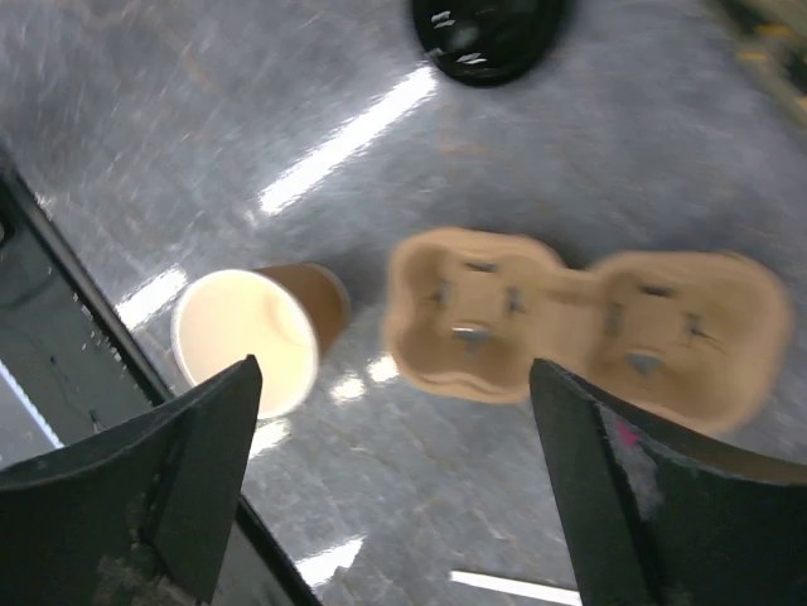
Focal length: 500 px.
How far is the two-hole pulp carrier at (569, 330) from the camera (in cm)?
26.7
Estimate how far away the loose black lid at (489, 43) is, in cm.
27.3
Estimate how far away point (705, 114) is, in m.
0.272
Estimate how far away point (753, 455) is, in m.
0.079
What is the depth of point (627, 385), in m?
0.295
